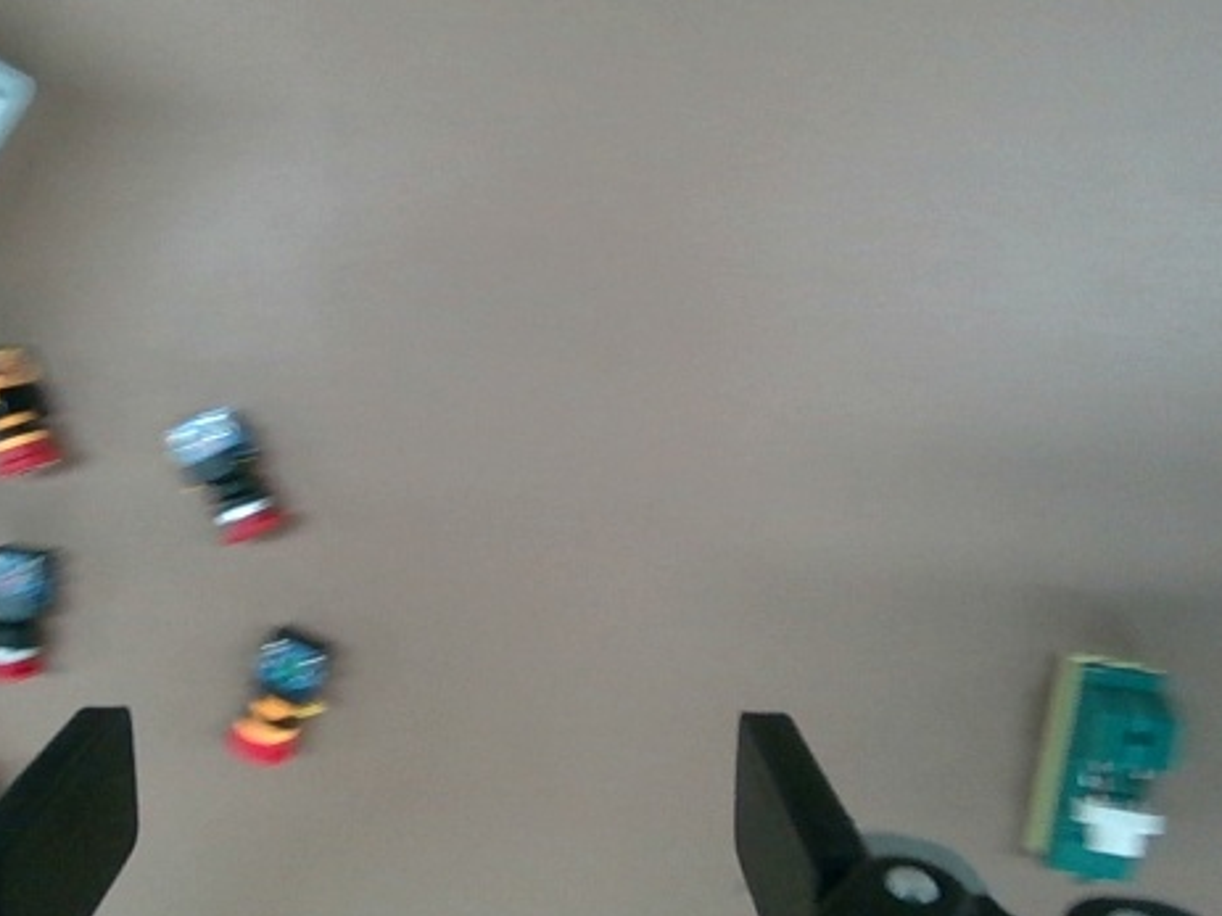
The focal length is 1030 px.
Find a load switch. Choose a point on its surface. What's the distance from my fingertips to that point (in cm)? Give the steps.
Where the fingertips would meet: at (434, 770), depth: about 16.4 cm
Load switch: at (1104, 764), depth: about 55.3 cm
Ahead = object depth - fingertip depth = 55.3 - 16.4 = 38.9 cm
Right of the fingertips: about 34.1 cm
Down from the fingertips: about 14.5 cm
Total distance = sqrt(ahead^2 + right^2 + down^2) = sqrt(38.9^2 + 34.1^2 + 14.5^2) = 53.7 cm
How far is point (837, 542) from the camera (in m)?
0.600
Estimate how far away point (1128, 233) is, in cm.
57.6
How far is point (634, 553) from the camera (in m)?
0.609
